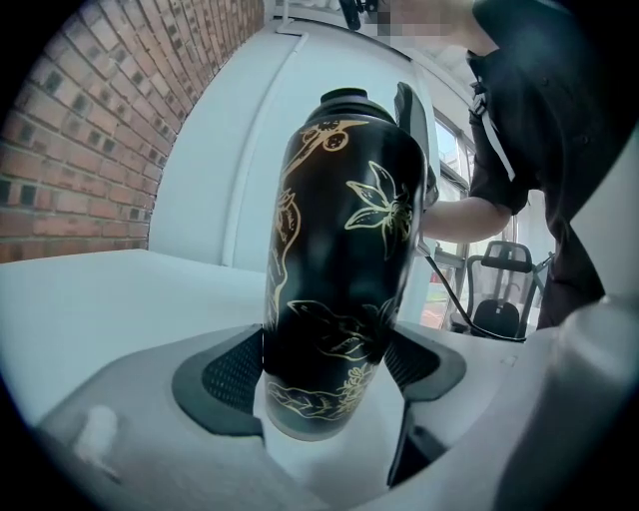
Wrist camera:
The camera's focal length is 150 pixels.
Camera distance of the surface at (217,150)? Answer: 0.471 meters.
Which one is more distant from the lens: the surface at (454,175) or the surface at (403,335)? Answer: The surface at (454,175).
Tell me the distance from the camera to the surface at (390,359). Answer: 0.091 meters.
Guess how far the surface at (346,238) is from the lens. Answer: 0.068 meters.
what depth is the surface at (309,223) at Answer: 0.071 meters.
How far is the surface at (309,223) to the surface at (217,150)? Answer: 0.706 meters.
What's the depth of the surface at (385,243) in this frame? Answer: 0.070 meters.
